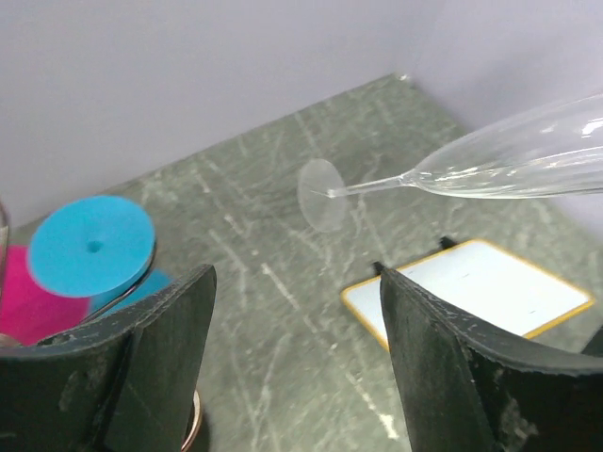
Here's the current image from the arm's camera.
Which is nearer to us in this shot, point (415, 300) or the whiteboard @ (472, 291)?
point (415, 300)
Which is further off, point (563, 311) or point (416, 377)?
point (563, 311)
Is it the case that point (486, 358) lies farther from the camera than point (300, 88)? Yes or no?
no
